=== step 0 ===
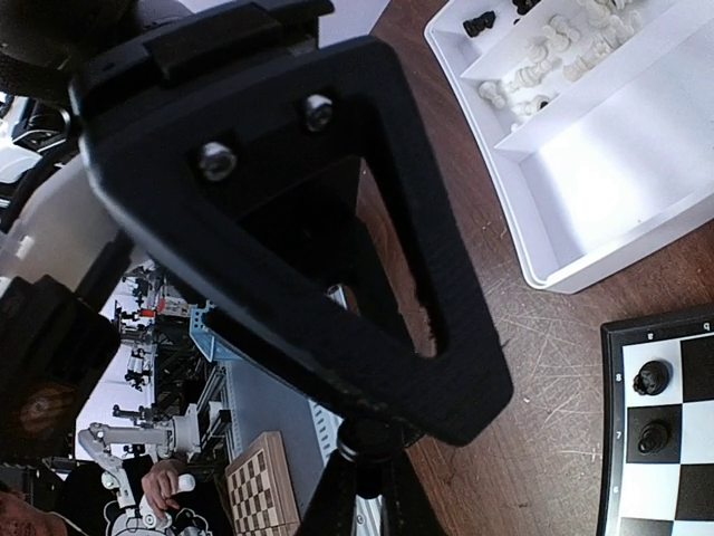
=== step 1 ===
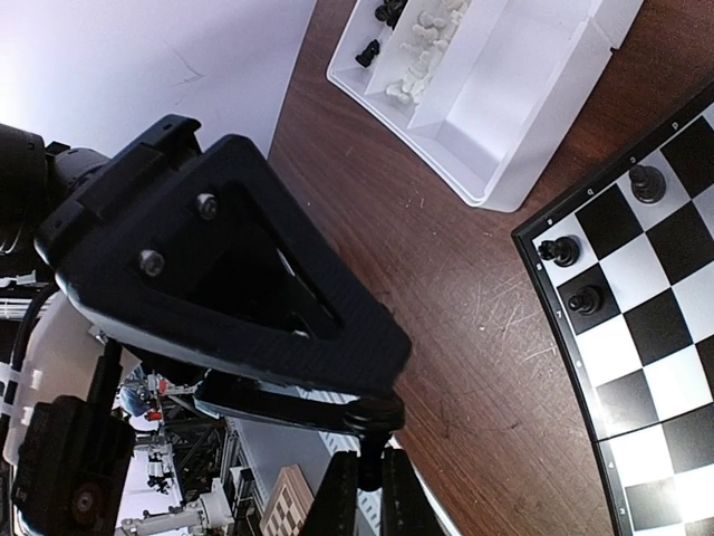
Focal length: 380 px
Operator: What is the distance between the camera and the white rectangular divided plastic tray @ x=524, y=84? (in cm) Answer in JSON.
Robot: {"answer_cm": 23.0}
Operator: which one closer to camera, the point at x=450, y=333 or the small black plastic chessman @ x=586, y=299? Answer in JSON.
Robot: {"answer": "small black plastic chessman @ x=586, y=299"}
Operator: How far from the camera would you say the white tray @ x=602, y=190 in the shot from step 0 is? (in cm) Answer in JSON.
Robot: {"answer_cm": 19.9}
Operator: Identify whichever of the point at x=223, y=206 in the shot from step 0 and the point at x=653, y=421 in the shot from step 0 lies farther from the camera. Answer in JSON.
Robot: {"answer": "point at x=653, y=421 in the shot from step 0"}
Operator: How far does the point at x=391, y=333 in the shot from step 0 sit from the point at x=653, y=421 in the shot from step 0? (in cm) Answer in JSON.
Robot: {"answer_cm": 15.4}
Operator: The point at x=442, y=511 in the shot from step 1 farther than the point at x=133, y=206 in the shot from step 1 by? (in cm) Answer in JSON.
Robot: {"answer_cm": 20.0}
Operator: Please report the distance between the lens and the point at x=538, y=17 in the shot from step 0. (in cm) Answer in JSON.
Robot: {"answer_cm": 21.8}
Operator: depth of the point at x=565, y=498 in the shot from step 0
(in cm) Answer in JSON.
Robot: {"answer_cm": 18.4}
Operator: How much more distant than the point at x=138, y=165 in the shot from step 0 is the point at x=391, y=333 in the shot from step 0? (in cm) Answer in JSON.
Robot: {"answer_cm": 6.1}
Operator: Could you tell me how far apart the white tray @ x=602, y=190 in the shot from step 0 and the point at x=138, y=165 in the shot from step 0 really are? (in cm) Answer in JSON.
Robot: {"answer_cm": 23.7}
